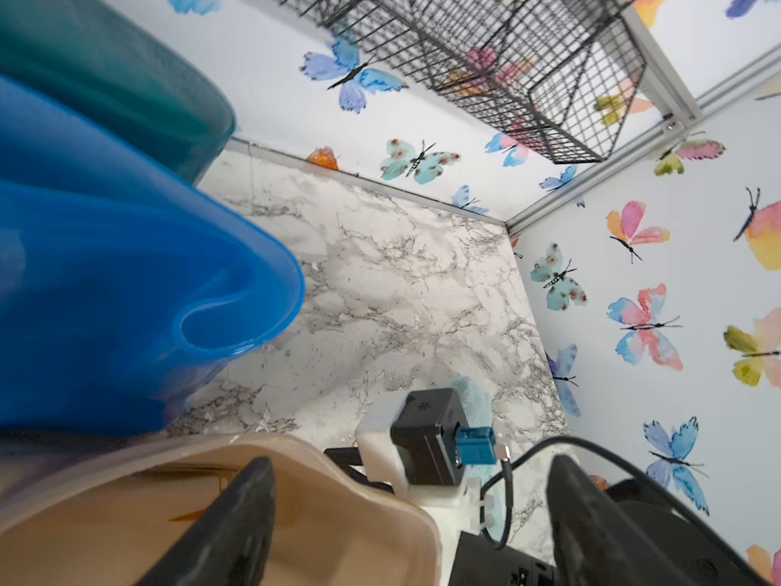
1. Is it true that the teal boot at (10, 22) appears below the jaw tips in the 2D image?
No.
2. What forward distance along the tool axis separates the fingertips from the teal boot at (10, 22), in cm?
The teal boot at (10, 22) is 8.8 centimetres ahead.
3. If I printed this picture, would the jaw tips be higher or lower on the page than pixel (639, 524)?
In the picture, the jaw tips appear higher than pixel (639, 524).
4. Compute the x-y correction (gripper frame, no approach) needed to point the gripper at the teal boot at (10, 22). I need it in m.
The gripper should go 0.136 metres left and 0.098 metres up.
